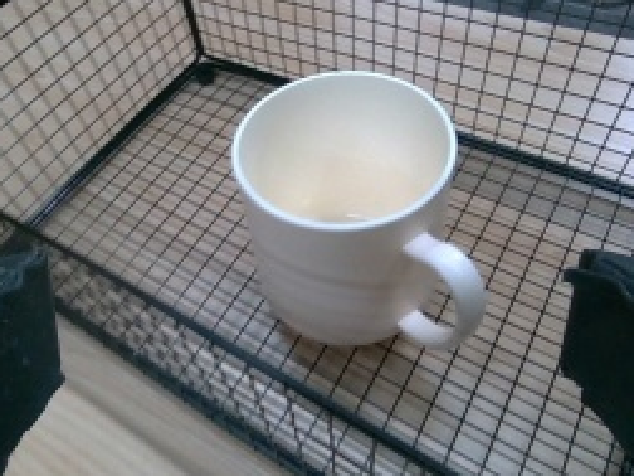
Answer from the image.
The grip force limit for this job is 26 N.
> Kindly provide the distance between pixel (174,225) and the mug at pixel (353,202). (in centimeters) Spell it out.
Eleven centimetres.
> Let me know the depth of the mug at pixel (353,202). (in centimeters) Spell it out.
Twenty-seven centimetres.
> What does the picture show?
A white mug stands in a black wire basket on a wooden surface, with dark gripper fingers at the left and right edges.
> Which of pixel (174,225) or pixel (164,112) is the shorter distance from the camera?
Pixel (174,225).
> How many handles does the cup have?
The cup has one handle.
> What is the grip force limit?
The grip force limit is 26 N.
> How far into the scene is pixel (86,185), counting from the camera in centimeters? Spell it out.
Thirty-three centimetres.
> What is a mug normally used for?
Drinking hot beverages
